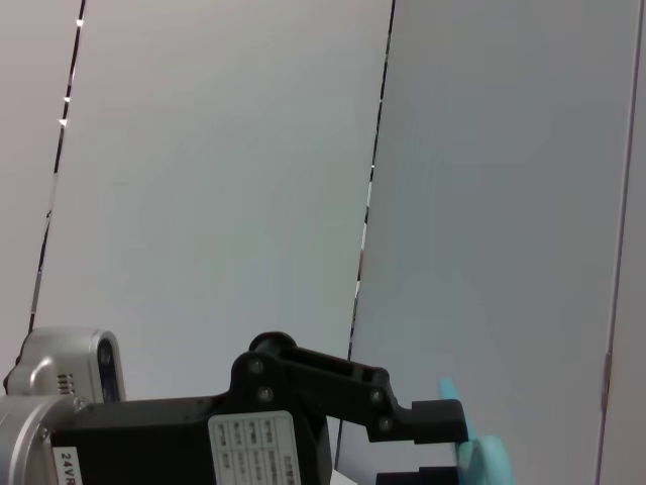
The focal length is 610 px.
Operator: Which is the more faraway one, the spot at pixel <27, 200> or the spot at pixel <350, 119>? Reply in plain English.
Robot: The spot at pixel <350, 119> is further.
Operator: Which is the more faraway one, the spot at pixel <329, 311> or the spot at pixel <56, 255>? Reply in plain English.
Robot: The spot at pixel <329, 311> is further.
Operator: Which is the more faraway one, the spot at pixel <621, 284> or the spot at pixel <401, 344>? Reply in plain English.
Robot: The spot at pixel <401, 344> is further.
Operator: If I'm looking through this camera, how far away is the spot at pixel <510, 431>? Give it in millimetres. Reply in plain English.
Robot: Approximately 591 mm.
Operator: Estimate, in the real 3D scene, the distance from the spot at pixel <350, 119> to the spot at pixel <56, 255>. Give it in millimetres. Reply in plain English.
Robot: 418 mm or so.
